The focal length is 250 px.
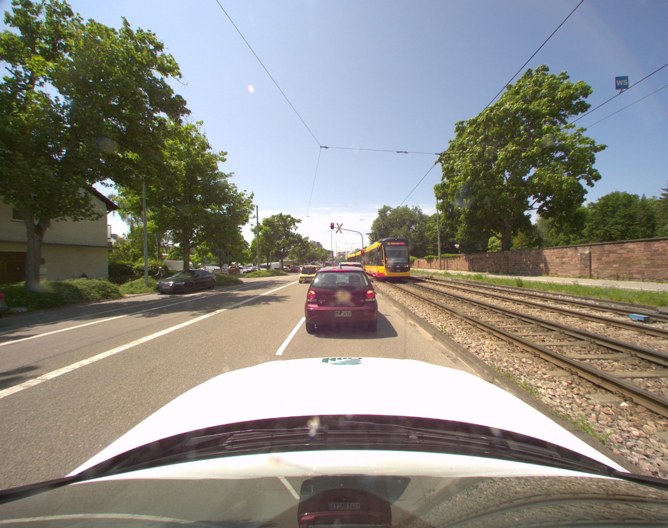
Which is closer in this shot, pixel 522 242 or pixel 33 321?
pixel 33 321

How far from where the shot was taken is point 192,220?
59.1 feet

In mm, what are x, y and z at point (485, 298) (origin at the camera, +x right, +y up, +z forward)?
(6068, -1459, 10295)

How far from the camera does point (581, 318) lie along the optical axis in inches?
256

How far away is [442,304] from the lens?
363 inches

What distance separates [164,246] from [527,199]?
1534 inches

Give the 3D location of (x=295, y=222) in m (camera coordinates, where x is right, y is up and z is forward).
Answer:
(-9.01, 8.32, 51.97)

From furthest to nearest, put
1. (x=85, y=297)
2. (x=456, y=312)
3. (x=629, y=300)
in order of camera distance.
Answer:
(x=85, y=297) → (x=629, y=300) → (x=456, y=312)

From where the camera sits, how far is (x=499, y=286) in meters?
13.8

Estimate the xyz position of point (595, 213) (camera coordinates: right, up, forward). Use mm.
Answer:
(61021, 11486, 59268)

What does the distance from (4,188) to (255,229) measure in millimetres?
31712

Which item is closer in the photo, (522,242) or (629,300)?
(629,300)

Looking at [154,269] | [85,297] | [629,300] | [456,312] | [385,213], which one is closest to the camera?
[456,312]

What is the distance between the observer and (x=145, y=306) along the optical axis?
1053cm

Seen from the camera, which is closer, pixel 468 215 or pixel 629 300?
pixel 629 300

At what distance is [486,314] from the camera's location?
24.1ft

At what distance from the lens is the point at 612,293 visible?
8303 mm

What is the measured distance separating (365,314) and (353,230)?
1005 inches

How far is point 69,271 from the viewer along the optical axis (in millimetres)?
17810

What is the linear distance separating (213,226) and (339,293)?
23257mm

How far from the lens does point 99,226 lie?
1975cm

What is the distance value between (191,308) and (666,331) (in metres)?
12.4

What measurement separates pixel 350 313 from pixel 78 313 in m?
10.8
